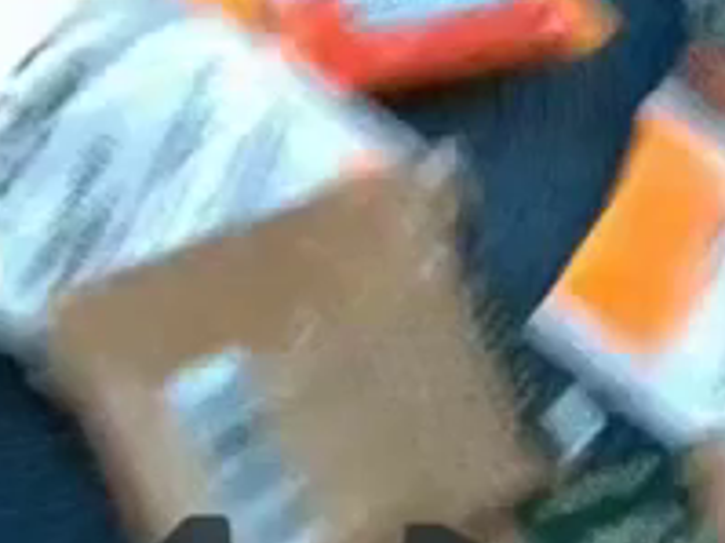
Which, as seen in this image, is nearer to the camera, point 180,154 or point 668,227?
point 180,154

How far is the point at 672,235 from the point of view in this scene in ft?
0.775

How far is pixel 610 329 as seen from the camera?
0.723 feet

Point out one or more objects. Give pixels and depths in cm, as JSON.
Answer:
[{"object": "tan sachet", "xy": [296, 428], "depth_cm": 17.6}]

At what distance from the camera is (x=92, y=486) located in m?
0.166

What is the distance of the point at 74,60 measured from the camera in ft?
0.596

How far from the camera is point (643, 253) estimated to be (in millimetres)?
231

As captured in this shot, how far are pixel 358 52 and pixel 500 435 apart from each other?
0.072 metres

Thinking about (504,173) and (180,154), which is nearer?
(180,154)

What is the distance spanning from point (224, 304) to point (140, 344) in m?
0.016

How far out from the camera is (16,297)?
0.163 metres

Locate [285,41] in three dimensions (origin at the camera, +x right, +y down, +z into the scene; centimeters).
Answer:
(-1.4, -3.9, 20.7)

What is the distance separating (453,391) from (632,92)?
0.305ft

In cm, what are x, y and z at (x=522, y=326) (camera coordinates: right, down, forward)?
(2.8, 1.0, 21.4)

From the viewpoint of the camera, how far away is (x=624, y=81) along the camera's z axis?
0.256 meters

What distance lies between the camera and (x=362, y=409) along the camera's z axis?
182 mm

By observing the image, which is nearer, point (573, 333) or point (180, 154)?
point (180, 154)

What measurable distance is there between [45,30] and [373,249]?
0.062 m
